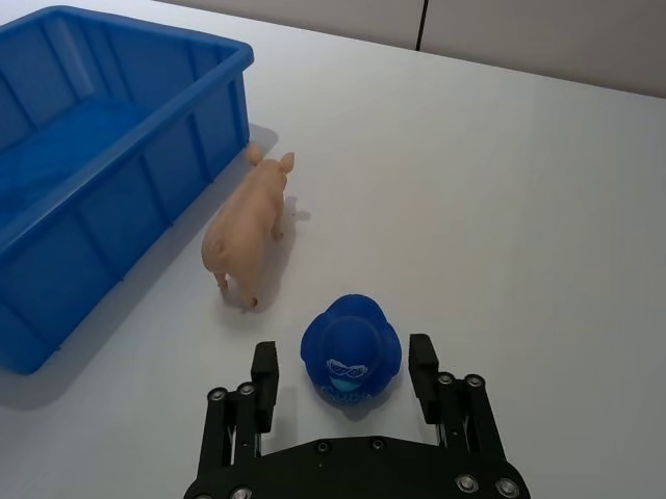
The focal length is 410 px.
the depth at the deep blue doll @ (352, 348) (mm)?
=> 162mm
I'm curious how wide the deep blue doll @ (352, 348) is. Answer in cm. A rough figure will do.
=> 4cm
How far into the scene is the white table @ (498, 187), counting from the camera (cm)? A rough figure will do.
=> 30cm
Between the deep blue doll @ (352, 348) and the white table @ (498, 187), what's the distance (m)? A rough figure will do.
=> 0.20m
